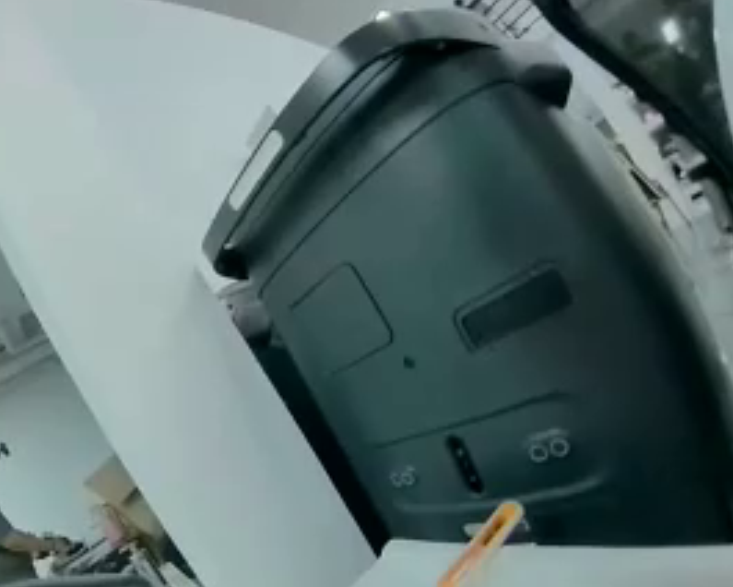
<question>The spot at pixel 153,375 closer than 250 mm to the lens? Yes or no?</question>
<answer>No.</answer>
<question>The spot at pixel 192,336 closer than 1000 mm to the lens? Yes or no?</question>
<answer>Yes.</answer>
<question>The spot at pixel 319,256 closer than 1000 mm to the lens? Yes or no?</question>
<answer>Yes.</answer>
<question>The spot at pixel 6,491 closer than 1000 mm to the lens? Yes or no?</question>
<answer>No.</answer>
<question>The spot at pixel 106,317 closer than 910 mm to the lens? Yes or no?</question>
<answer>Yes.</answer>
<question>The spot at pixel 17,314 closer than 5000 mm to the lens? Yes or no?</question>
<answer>Yes.</answer>
